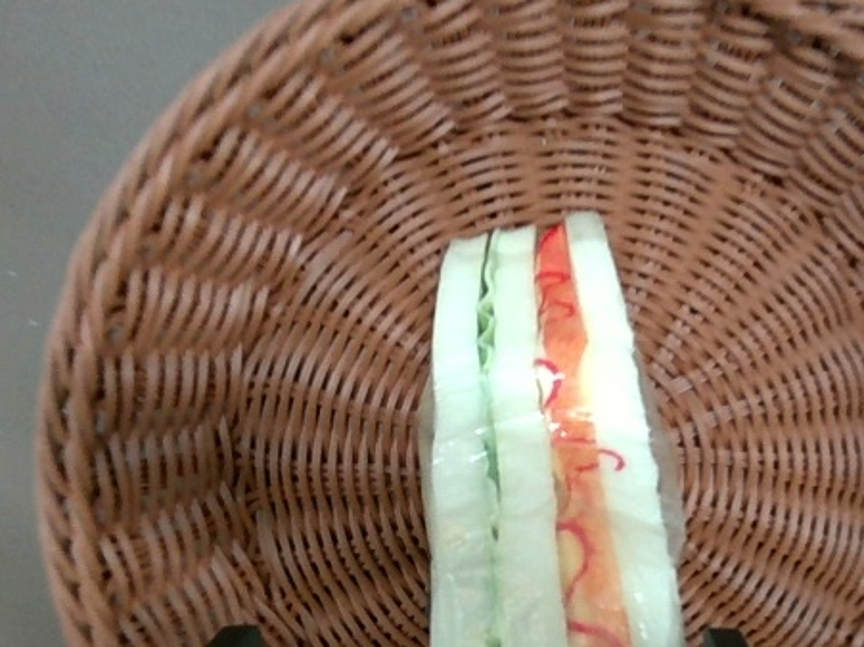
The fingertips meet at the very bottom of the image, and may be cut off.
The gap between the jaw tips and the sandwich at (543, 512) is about 3 centimeters.
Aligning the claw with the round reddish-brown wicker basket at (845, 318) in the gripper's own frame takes 11 centimeters right and 7 centimeters up.
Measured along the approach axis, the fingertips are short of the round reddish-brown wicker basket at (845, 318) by 9 centimeters.
